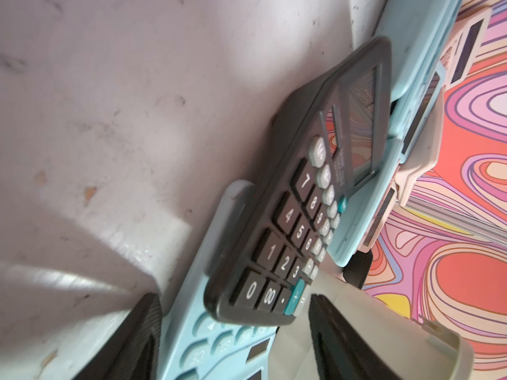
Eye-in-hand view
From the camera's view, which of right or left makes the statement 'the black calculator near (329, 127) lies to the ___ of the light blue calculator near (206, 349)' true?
right
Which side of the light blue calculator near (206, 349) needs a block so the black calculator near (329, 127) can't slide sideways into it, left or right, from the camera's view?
right
